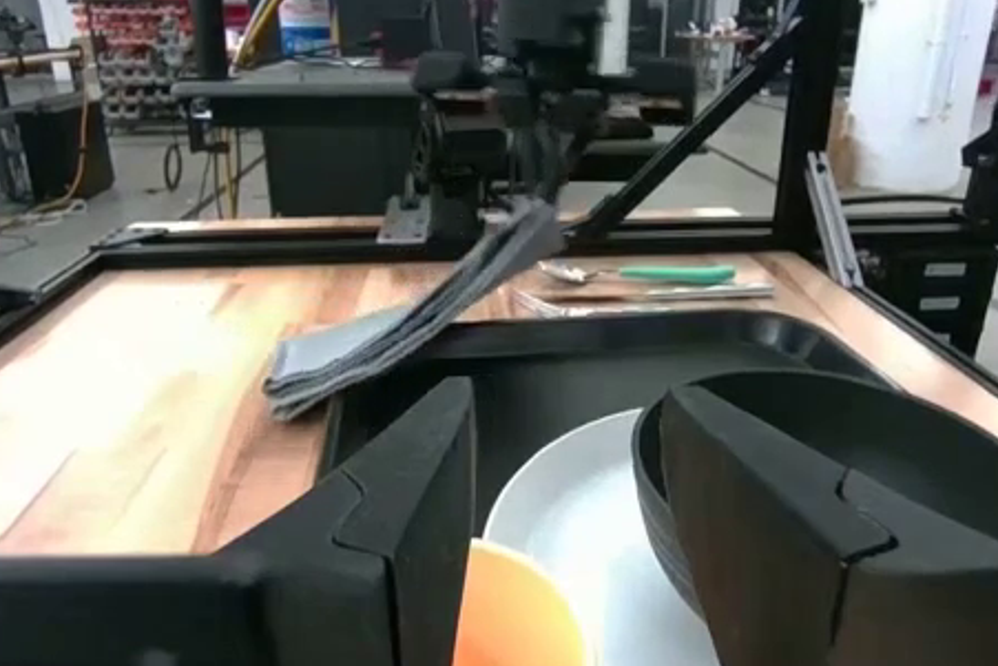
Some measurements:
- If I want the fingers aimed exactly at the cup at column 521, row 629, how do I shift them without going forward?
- Left 0.5 centimeters, then down 11.3 centimeters
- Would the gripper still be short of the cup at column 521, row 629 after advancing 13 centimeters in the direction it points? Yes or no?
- No
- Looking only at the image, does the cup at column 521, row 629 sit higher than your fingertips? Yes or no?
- No
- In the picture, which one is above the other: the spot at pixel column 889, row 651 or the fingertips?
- The fingertips
